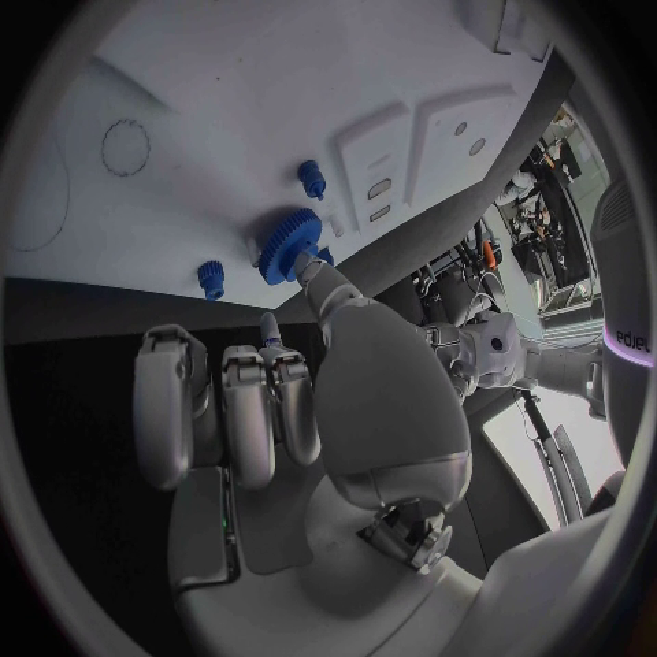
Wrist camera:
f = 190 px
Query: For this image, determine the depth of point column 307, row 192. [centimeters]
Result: I'd say 10.1 centimeters.
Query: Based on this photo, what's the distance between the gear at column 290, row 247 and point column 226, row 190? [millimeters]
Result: It's about 57 millimeters.
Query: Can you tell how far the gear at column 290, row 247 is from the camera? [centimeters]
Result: About 13.1 centimeters from the camera.
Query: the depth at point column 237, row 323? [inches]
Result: Roughly 11.1 inches.
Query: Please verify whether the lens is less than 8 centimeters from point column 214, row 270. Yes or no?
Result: no
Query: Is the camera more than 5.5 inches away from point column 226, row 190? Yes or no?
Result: no
